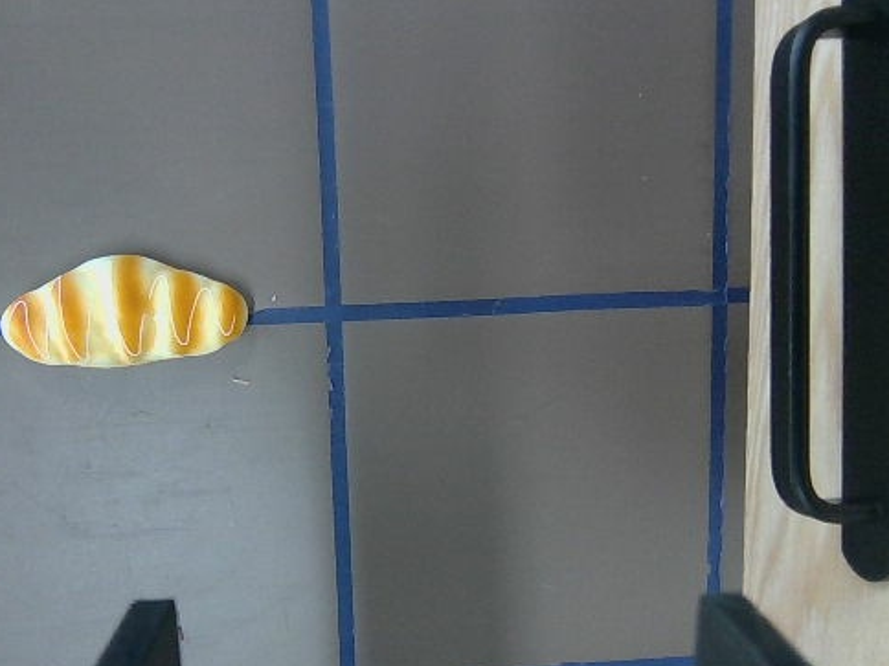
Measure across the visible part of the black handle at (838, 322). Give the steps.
Physical span ~ 18.0 cm
Edges: (838, 6), (838, 521)
Apparent span = 521 - 6 = 515 px
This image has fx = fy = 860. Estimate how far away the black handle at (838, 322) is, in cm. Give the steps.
Distance from the camera = focal length * physical span / apparent span = 860 * 18.0 / 515 = 30.1 cm
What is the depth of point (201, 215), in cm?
50.2
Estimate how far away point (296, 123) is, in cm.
49.9
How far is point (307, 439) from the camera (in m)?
0.524
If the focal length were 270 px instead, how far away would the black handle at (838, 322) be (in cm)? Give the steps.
Distance from the camera = focal length * physical span / apparent span = 270 * 18.0 / 515 = 9.4 cm
